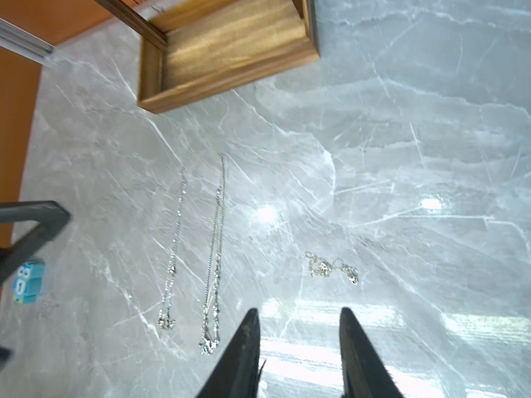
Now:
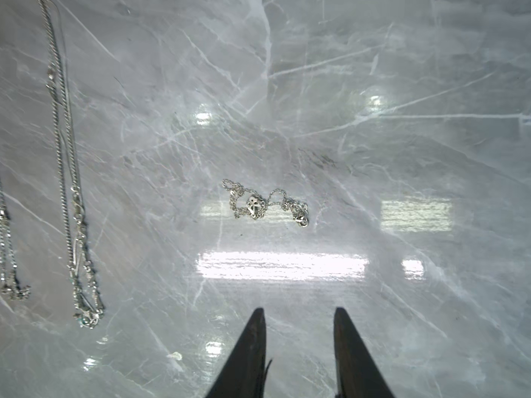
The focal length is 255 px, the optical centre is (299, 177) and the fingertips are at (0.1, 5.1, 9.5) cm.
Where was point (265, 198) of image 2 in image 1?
[330, 263]
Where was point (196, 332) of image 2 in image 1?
[279, 364]
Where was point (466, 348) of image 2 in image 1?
[484, 392]
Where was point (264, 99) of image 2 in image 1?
[331, 205]
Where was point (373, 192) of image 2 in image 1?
[398, 262]
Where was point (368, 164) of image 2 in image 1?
[394, 244]
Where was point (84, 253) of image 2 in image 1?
[215, 297]
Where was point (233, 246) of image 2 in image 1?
[308, 296]
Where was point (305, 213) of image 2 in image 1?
[355, 275]
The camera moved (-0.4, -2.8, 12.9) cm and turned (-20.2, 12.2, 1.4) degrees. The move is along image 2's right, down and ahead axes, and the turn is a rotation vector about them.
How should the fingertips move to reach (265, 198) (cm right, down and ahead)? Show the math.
Same point in image 1: (330, 263)
Lens distortion: small, but non-square pixels can throw off triangulation
Depth ≈ 18.0 cm
Right of the camera = (x − centre x) × depth / focal length = (265 − 299) × 18.0 / 255 = -2.4 cm
Down from the camera = (y − centre y) × depth / focal length = (198 − 177) × 18.0 / 255 = 1.5 cm
From the fingertips = (right, down, depth) − fingertips = (-2.4, 1.5, 18.0) − (0.1, 5.1, 9.5) = (-2.5, -3.6, 8.5) cm
Between the fingers? no
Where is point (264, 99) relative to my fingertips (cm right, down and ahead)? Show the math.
Same point in image 1: (331, 205)
Lens distortion: small, but non-square pixels can throw off triangulation
Depth ≈ 16.9 cm
Right of the camera ≈ -2.3 cm
Down from the camera ≈ -4.8 cm
From the fingertips = (right, down, depth) − fingertips = (-2.3, -4.8, 16.9) − (0.1, 5.1, 9.5) = (-2.4, -9.9, 7.4) cm
Between the fingers? no
